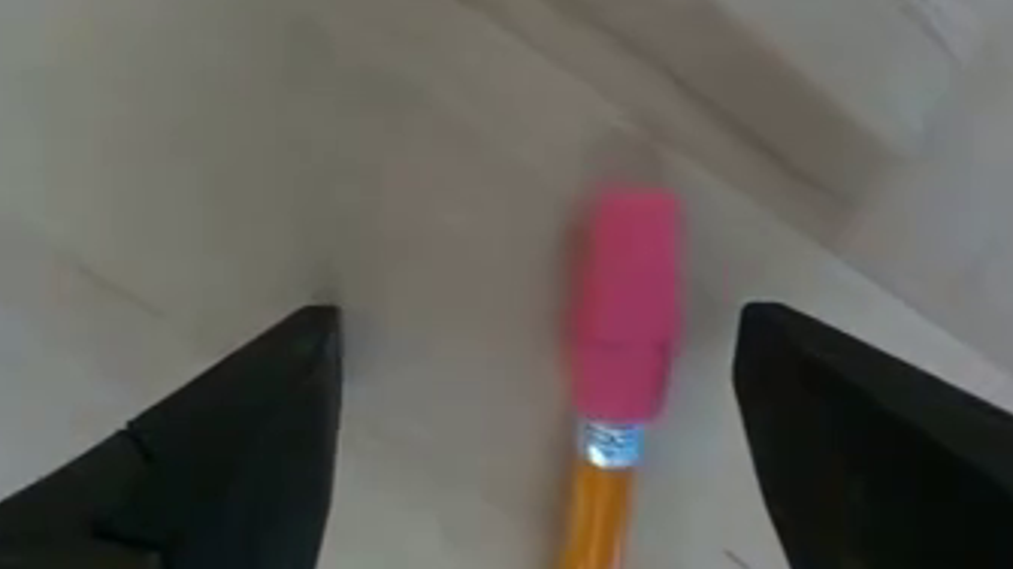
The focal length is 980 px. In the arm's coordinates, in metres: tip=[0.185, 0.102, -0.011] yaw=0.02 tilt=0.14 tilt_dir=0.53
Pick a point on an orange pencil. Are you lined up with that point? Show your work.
Orange pencil: pixel (624, 328)
Going straight down, the gripper lands at: (525, 340)
Error right in the image ≈ 0.010 m
Error up in the image ≈ 0.003 m
Image right, in the arm's axes = (cos(yaw), sin(yaw)) = (cos(0.02), sin(0.02)) = (1.000, 0.020)
Image up, in the arm's axes = (-sin(yaw), cos(yaw)) = (-0.020, 1.000)
Move = error right · image right + error up · image up = 0.010 · (1.000, 0.020) + 0.003 · (-0.020, 1.000) = (0.010, 0.003) m
Target = tip + move = (0.185, 0.102) + (0.010, 0.003) = (0.195, 0.105) m
Distance to move = √(0.010² + 0.003²) = 0.010 m
Lined up (within 0.02 m)? 0.010 < 0.02, so yes
